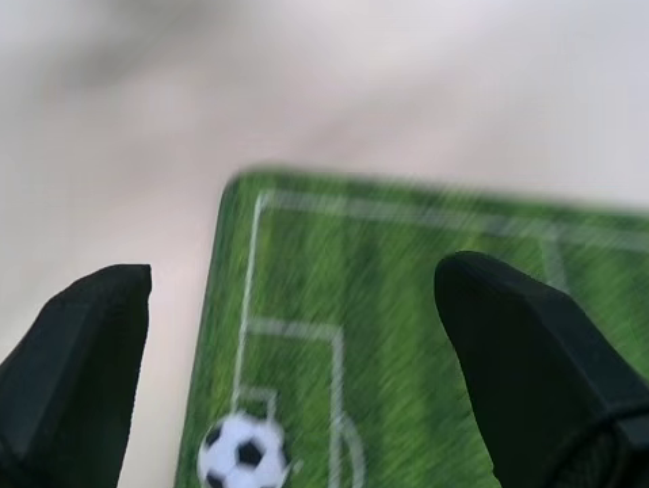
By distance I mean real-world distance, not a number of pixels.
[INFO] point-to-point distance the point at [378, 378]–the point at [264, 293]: 5 cm.
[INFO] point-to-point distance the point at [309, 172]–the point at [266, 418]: 9 cm.
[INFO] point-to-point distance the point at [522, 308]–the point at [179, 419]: 12 cm.
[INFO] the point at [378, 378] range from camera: 17 cm.
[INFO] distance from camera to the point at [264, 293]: 18 cm.
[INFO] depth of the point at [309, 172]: 20 cm.
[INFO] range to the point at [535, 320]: 7 cm.
